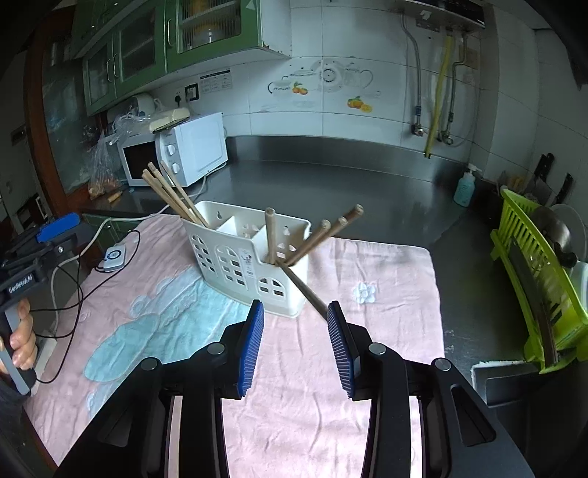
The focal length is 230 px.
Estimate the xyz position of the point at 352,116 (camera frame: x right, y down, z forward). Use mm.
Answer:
(240, -541, 781)

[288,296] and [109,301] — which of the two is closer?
[288,296]

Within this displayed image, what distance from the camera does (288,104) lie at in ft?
2.672

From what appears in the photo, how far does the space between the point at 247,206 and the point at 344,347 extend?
61.4cm

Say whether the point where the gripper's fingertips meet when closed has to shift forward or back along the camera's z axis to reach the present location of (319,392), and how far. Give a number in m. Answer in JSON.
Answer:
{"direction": "forward", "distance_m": 0.122}

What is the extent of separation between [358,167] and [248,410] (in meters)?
0.929

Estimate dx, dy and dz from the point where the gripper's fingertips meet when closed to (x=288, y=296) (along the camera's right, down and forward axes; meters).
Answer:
(-0.008, 0.029, 0.188)

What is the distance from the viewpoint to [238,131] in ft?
3.106

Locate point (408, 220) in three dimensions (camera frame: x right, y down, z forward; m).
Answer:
(0.327, -0.083, 0.580)

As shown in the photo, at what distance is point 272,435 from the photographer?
207 mm

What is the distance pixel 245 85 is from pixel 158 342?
39.48 inches

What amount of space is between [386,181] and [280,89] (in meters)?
0.580

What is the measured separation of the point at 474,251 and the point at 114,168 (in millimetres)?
1592

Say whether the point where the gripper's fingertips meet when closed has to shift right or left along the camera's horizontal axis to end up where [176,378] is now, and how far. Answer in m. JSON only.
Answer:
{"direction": "left", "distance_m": 0.042}

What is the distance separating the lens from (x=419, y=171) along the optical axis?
0.813m

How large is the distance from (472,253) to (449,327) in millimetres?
280

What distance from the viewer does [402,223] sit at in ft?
1.872

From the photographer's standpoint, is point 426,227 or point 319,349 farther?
point 426,227

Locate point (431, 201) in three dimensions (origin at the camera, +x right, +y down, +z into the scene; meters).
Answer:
(0.490, -0.173, 0.680)

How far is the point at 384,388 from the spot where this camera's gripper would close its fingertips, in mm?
78

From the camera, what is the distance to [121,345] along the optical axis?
28.7 cm

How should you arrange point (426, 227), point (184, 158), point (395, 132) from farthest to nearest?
point (395, 132) → point (184, 158) → point (426, 227)

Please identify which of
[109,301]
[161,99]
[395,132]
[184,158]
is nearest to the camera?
[109,301]

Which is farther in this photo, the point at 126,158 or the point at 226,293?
the point at 126,158

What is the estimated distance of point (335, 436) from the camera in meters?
0.202

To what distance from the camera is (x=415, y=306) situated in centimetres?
34.4

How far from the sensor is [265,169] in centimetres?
89.1
